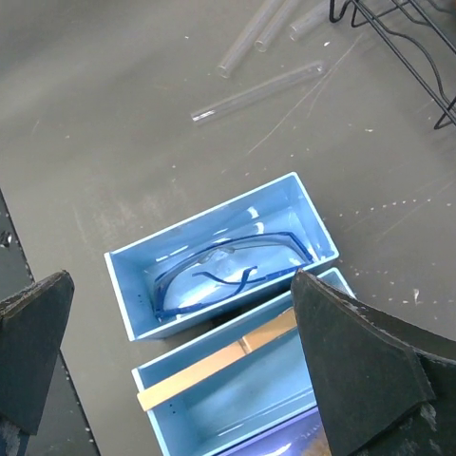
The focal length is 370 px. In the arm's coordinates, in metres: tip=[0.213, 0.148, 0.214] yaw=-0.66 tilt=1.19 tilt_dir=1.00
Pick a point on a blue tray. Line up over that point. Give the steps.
Blue tray: pixel (280, 206)
Where the gripper would land: (231, 320)
Offset right in the image: about 0.050 m
Offset up in the image: about 0.100 m
Image right, in the arm's axes = (cos(yaw), sin(yaw)) = (cos(-0.66), sin(-0.66)) = (0.790, -0.613)
Image up, in the arm's axes = (-sin(yaw), cos(yaw)) = (0.613, 0.790)
Move = offset right * image right + offset up * image up = 0.050 * (0.790, -0.613) + 0.100 * (0.613, 0.790) = (0.101, 0.048) m
New position = tip + move = (0.213, 0.148) + (0.101, 0.048) = (0.314, 0.196) m
Distance to move = sqrt(0.101^2 + 0.048^2) = 0.112 m
Already lined up (within 0.02 m)? 0.112 >= 0.02, so no
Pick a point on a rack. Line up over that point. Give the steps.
Rack: pixel (430, 24)
Where the gripper would land: (231, 320)
Offset right in the image: about 0.203 m
Offset up in the image: about 0.272 m
Image right, in the arm's axes = (cos(yaw), sin(yaw)) = (cos(-0.66), sin(-0.66)) = (0.790, -0.613)
Image up, in the arm's axes = (-sin(yaw), cos(yaw)) = (0.613, 0.790)
Move = offset right * image right + offset up * image up = 0.203 * (0.790, -0.613) + 0.272 * (0.613, 0.790) = (0.327, 0.090) m
New position = tip + move = (0.213, 0.148) + (0.327, 0.090) = (0.540, 0.238) m
Distance to move = sqrt(0.327^2 + 0.090^2) = 0.339 m
Already lined up (within 0.02 m)? 0.339 >= 0.02, so no
